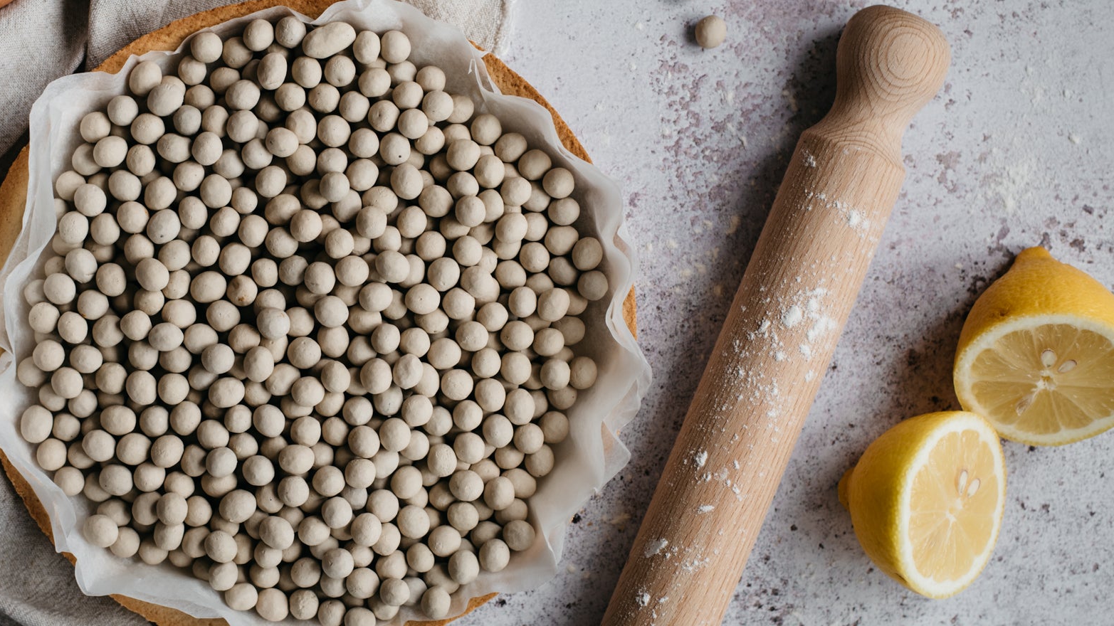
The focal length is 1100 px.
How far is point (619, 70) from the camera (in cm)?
40.7
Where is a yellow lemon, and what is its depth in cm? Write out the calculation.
Position in the image: (929, 499)
Edges: (914, 590), (946, 412)
Size in the image = √((946 − 914)² + (590 − 412)²) = 181 px
Physical size ≈ 6.1 cm
Depth = focal length × physical size ÷ size in the image = 1100 × 6.1 ÷ 181 = 37.1 cm
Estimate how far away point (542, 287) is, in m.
0.36
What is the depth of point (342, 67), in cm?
36.0
